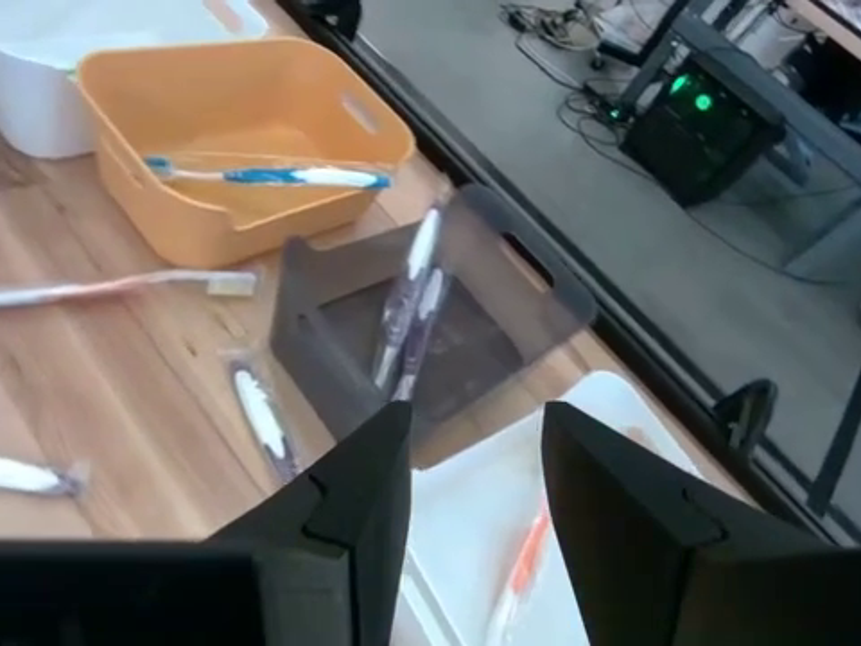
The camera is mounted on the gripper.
Which way, left or right, should a helper shove the toothbrush near (298, 176), as seen by the camera, so the gap between it and the gripper grows?
=> left
To grab the toothbrush near (298, 176), should the operator jog the gripper to the right or left, as seen in the camera image?
=> left
